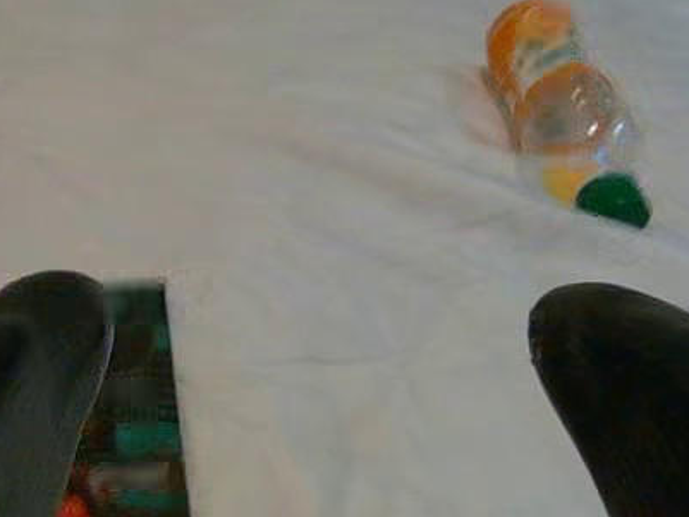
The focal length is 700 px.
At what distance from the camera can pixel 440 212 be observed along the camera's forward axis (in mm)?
373

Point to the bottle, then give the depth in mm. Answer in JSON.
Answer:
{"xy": [555, 102], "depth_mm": 411}

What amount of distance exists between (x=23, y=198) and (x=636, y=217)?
32.0 cm

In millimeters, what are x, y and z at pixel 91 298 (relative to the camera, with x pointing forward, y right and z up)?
(95, -35, -6)

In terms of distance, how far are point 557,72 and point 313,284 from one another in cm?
19.8

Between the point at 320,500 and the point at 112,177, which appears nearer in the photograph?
the point at 320,500

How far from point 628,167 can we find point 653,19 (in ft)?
0.686

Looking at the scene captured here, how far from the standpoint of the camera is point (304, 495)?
10.11 inches

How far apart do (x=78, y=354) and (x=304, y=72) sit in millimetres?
417

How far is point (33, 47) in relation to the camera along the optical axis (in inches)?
20.01

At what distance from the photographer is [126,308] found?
0.305 metres

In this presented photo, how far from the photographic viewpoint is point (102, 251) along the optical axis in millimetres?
346

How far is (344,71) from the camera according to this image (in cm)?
48.2

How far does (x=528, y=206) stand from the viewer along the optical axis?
0.375 meters

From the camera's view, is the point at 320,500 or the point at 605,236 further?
the point at 605,236

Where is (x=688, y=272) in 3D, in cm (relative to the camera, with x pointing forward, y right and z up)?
(34.6, 15.9, -0.6)

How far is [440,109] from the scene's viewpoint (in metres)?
0.446
